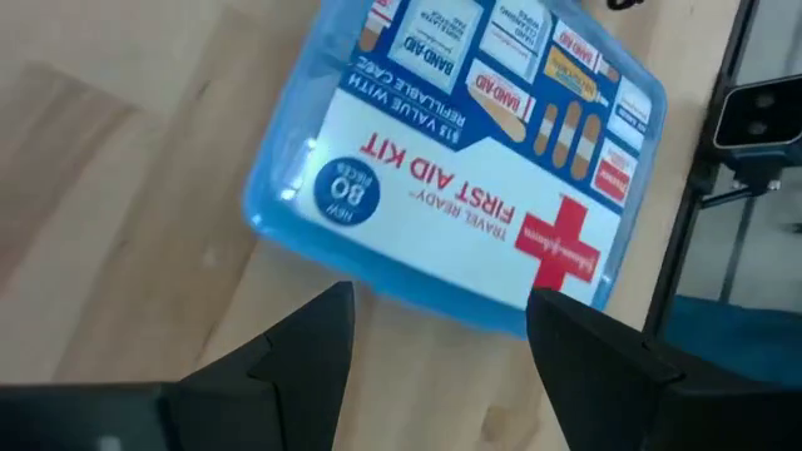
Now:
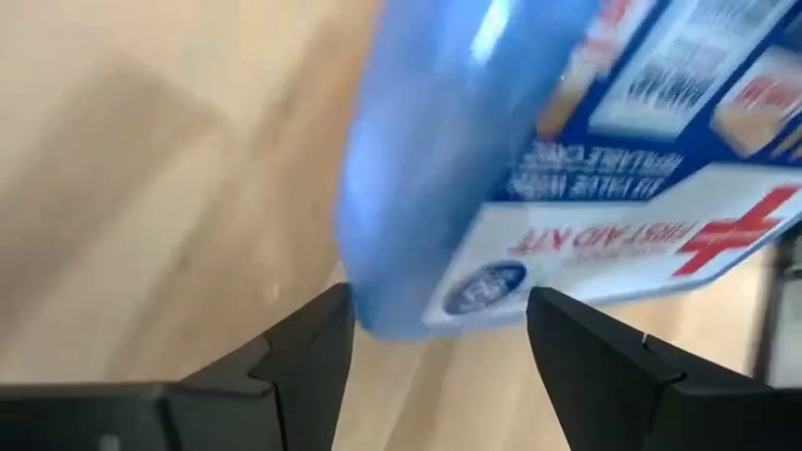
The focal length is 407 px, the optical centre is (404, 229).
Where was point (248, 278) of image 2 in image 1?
[191, 239]
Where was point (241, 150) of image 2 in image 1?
[171, 135]
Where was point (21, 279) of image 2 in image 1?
[7, 254]
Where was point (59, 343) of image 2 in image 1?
[47, 299]
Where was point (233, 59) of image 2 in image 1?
[153, 56]
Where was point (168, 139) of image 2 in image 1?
[107, 132]
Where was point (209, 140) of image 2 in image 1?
[142, 129]
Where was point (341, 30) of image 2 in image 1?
[248, 18]
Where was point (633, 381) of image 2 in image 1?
on the gripper
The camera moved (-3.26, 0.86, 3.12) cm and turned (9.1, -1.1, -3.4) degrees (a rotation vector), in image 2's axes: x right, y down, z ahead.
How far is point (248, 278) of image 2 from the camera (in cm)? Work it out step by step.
In image 1: (191, 239)
Lens distortion: small
With the camera's turn undone = (191, 239) rotated by (-9.1, 1.1, 3.4) degrees = (196, 291)
Shift in x = 196 − 248 = -52 px
Pixels from centre = 196 − 404 = -208 px
Depth = (focal length × move right − pixels from centre × move ahead) / shift = (407 × (-3.26) − (-208) × 3.12) / (-52) = (-1326.82 − (-648.96)) / (-52) = -677.86 / (-52) = 13.0 cm
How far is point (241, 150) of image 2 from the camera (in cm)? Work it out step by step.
In image 1: (171, 135)
Lens distortion: small
With the camera's turn undone = (171, 135) rotated by (-9.1, 1.1, 3.4) degrees = (191, 189)
Shift in x = 191 − 241 = -50 px
Pixels from centre = 191 − 404 = -213 px
Depth = (focal length × move right − pixels from centre × move ahead) / shift = (407 × (-3.26) − (-213) × 3.12) / (-50) = (-1326.82 − (-664.56)) / (-50) = -662.26 / (-50) = 13.2 cm
